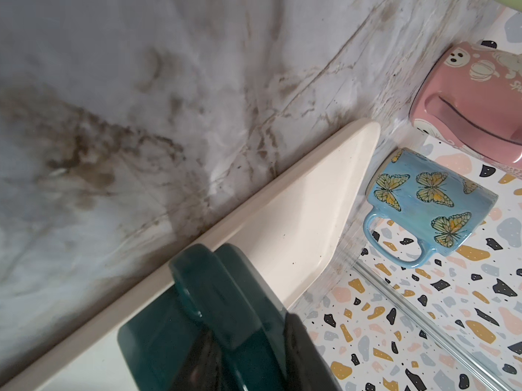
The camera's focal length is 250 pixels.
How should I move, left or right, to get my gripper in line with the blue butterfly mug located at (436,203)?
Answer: right
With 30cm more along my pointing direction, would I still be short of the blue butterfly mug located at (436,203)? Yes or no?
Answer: no
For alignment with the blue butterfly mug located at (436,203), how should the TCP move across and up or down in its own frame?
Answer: right by 21.1cm, then down by 5.2cm
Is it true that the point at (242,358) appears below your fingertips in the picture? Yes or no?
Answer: yes
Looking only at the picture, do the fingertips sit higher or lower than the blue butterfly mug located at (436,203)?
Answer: lower
